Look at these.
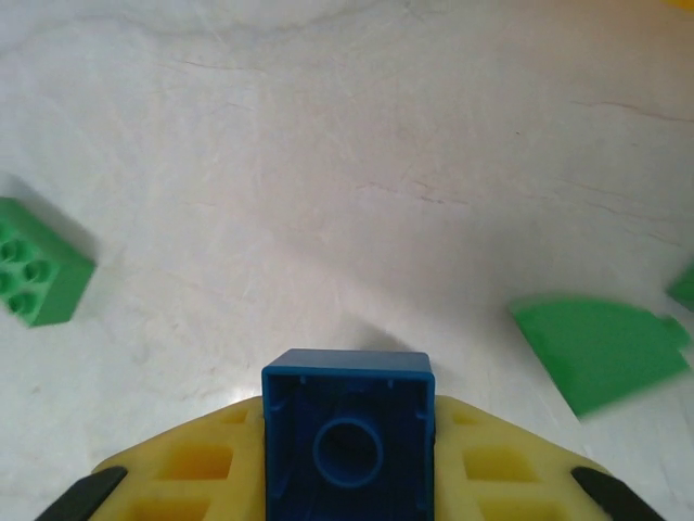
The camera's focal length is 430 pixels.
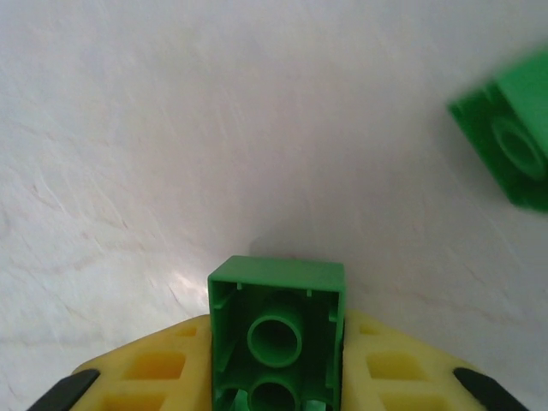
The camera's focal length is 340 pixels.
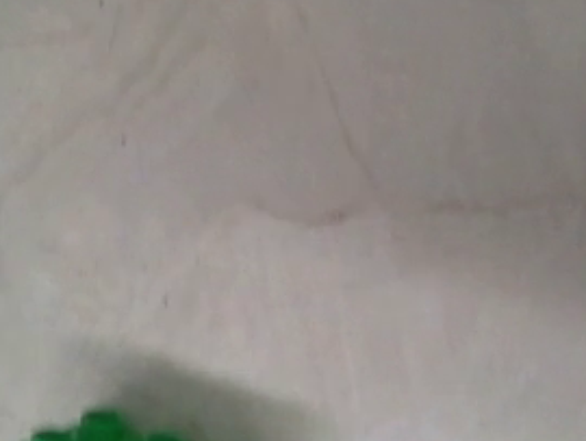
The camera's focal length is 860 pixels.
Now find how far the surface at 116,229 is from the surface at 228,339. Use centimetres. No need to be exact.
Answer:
4 centimeters
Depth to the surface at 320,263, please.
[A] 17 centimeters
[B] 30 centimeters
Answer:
[A]
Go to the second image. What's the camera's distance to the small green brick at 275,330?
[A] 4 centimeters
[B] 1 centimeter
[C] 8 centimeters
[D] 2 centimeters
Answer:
[C]
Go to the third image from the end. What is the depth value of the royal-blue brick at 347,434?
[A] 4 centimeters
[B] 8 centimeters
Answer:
[B]
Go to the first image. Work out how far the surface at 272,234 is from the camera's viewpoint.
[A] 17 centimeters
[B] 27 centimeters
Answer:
[A]
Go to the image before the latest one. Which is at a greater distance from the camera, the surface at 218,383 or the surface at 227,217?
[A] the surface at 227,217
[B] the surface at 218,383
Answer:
[A]
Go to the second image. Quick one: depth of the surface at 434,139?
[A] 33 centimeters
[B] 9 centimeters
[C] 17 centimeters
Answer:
[B]
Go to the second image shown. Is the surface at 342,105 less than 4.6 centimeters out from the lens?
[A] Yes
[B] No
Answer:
[B]
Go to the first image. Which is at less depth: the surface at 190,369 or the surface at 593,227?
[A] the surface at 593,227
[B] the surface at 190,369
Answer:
[A]
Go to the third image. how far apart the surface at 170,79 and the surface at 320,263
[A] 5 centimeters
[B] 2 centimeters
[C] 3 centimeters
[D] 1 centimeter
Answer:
[A]
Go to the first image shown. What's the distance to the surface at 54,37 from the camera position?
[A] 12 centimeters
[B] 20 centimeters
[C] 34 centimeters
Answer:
[B]
